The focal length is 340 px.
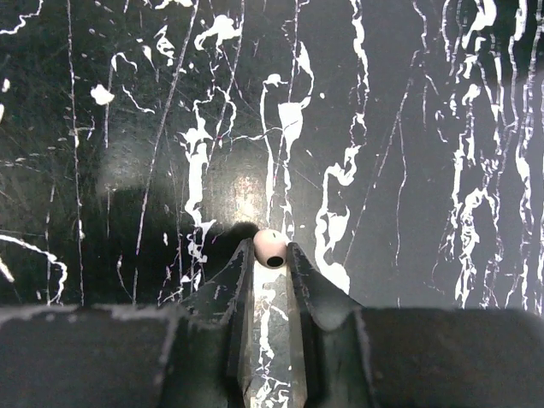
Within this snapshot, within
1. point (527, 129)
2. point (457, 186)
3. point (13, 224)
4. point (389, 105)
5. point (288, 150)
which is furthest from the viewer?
point (527, 129)

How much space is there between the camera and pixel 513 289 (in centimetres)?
30.2

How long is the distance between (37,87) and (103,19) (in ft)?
0.107

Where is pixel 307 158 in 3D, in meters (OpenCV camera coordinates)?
(0.018, -0.022, 0.166)

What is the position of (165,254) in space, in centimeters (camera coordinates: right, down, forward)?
(-4.3, 2.0, 13.4)

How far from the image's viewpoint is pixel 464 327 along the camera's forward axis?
0.032 meters

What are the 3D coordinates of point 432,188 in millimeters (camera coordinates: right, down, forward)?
(107, -10, 222)

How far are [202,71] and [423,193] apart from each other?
159 mm

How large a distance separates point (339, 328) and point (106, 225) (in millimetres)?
107

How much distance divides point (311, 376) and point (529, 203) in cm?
33.5

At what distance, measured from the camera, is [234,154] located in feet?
0.478

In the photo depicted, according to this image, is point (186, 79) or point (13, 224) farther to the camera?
point (186, 79)

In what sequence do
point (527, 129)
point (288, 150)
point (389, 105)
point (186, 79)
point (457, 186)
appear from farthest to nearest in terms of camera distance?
point (527, 129)
point (457, 186)
point (389, 105)
point (288, 150)
point (186, 79)

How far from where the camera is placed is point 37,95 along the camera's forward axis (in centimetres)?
10.8

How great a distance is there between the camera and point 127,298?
12.8 cm

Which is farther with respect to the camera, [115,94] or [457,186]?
[457,186]

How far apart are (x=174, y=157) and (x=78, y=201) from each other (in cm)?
3.8

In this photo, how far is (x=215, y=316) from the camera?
73mm

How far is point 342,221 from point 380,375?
153 millimetres

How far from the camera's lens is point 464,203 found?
244 millimetres

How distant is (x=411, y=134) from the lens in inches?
8.09

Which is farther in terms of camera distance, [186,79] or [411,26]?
[411,26]

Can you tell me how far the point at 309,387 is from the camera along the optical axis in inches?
2.54
